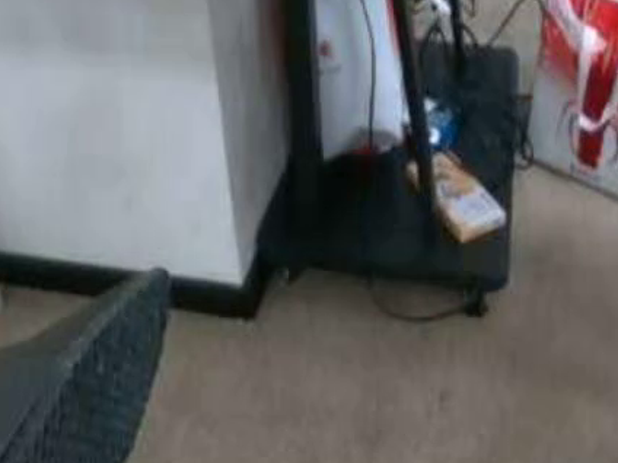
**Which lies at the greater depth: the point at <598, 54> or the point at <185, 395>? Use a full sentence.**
Between the point at <598, 54> and the point at <185, 395>, the more distant from the lens is the point at <598, 54>.

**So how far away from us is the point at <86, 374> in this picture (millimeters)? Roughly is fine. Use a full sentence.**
The distance from the camera to the point at <86, 374> is 91 mm.

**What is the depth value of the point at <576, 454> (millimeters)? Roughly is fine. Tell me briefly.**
The depth at the point at <576, 454> is 927 mm.

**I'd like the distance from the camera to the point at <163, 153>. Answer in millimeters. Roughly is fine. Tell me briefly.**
The depth at the point at <163, 153> is 1061 mm.

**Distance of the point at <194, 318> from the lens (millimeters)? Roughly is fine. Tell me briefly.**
The depth at the point at <194, 318> is 1168 mm.

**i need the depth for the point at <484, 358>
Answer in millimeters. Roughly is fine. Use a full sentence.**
The point at <484, 358> has a depth from the camera of 1057 mm.

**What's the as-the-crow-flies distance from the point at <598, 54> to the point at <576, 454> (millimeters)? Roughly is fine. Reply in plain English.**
Straight-line distance, the point at <598, 54> to the point at <576, 454>: 581 mm.

